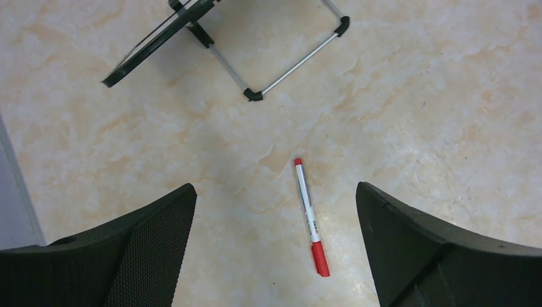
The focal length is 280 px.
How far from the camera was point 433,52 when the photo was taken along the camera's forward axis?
0.33 metres

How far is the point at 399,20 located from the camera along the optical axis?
1.104 ft

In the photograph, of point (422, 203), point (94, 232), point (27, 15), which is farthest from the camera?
point (27, 15)

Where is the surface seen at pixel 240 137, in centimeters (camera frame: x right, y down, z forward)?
(-4.5, -2.0, 34.7)

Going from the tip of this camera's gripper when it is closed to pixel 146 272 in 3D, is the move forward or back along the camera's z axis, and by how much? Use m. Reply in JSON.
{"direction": "back", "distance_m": 0.056}

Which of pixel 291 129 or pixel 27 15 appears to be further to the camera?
pixel 27 15

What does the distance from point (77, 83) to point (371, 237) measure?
423 millimetres

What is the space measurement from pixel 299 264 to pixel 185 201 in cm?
23.9

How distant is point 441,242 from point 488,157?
31.9 cm

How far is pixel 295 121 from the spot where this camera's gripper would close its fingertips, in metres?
0.20

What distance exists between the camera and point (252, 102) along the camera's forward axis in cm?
34.8

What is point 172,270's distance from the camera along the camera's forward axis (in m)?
0.12

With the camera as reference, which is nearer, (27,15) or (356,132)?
(356,132)

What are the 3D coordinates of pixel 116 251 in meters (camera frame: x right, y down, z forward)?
(-0.044, 0.027, 0.075)

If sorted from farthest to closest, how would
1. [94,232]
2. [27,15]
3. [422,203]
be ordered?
[27,15] > [422,203] > [94,232]

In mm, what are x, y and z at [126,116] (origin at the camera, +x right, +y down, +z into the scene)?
(-197, -50, 364)

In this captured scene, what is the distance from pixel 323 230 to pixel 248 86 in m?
0.20

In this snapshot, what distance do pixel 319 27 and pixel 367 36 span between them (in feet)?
0.20

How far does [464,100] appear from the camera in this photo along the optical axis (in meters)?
0.32

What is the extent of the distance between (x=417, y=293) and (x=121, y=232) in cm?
9.1

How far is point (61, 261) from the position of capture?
0.06m

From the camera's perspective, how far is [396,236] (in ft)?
0.32

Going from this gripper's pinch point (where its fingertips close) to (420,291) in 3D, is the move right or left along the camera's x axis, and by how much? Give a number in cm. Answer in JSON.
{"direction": "right", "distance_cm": 4.4}

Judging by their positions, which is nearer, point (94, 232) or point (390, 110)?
point (94, 232)

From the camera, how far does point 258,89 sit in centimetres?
34.9

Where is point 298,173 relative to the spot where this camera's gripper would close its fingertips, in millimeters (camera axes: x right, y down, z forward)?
(28, 5, 181)

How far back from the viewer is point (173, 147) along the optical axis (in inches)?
13.97
